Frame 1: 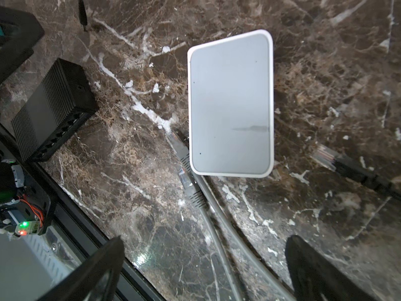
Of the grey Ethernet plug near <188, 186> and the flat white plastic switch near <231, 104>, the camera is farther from the grey Ethernet plug.
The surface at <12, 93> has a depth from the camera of 310 mm.
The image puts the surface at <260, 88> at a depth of 126 mm.
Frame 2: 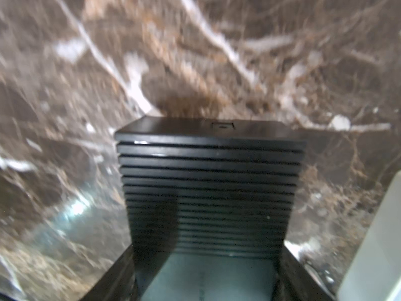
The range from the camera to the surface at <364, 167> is 84 mm.
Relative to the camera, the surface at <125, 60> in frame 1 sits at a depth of 204 mm.
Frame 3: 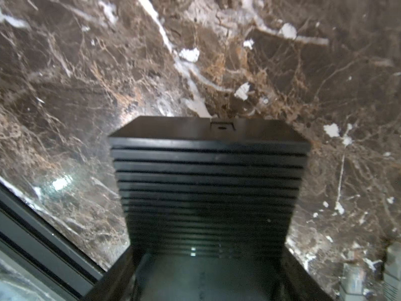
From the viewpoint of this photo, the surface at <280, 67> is 101 mm away.
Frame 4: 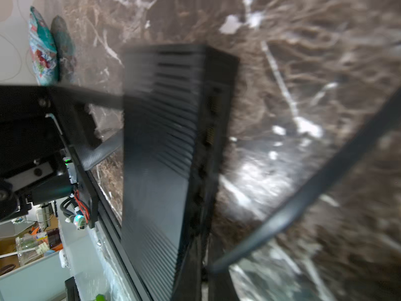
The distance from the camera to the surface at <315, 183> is 63 mm.
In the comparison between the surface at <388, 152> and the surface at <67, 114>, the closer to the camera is the surface at <388, 152>.
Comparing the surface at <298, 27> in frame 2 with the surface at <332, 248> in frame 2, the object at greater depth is the surface at <332, 248> in frame 2.
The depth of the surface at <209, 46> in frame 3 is 102 mm.
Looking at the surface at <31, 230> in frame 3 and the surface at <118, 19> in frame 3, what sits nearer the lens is the surface at <118, 19> in frame 3.
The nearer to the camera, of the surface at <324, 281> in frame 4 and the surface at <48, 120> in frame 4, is the surface at <324, 281> in frame 4.
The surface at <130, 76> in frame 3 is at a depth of 112 mm.
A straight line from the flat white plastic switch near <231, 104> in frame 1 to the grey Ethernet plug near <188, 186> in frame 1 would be 83 mm long.
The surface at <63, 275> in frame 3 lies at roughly 168 mm from the camera.
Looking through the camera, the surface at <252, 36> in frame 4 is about 72 mm away.
